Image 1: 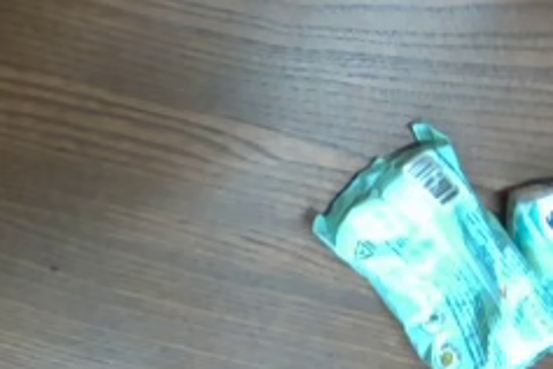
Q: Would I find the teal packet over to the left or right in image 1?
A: right
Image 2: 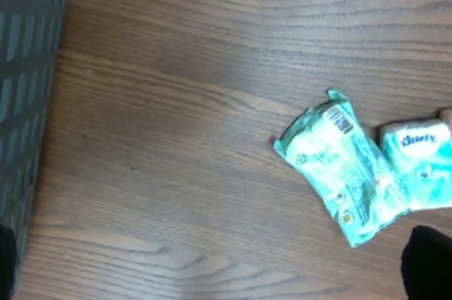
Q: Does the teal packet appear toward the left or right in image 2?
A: right
